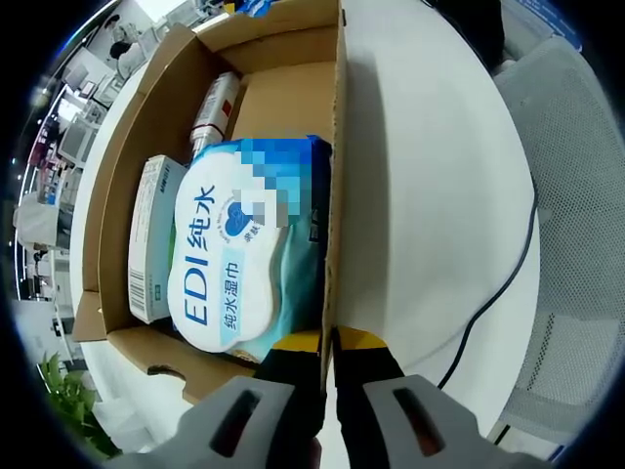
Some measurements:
The white round table at pixel [439, 147] is how far from the camera? Roughly is fine. Tell me briefly.
Answer:
From the lens, the white round table at pixel [439, 147] is about 14cm away.
Please determine whether the point at [368, 260] is closer to the camera than the blue-and-white wet wipes pack at pixel [244, 254]. True or false?
Answer:
False
Estimate how far from the lens the small white carton at pixel [151, 234] is. Roughly is fine. Tell me briefly.
Answer:
The depth of the small white carton at pixel [151, 234] is 10cm.
